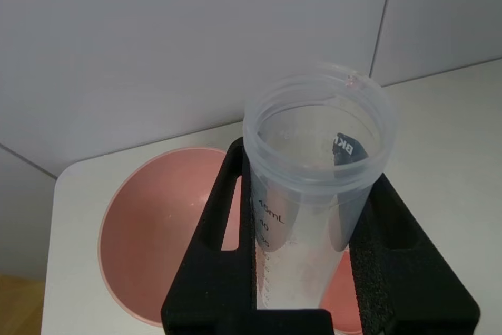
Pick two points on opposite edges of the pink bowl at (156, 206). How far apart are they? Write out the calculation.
Actual size ≈ 13.5 cm
Edges: (120, 305), (178, 149)
Size in pixels = √((178 − 120)² + (305 − 149)²) = 166 px
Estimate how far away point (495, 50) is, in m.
0.40
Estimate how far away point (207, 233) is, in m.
0.08
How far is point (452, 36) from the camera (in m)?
0.36
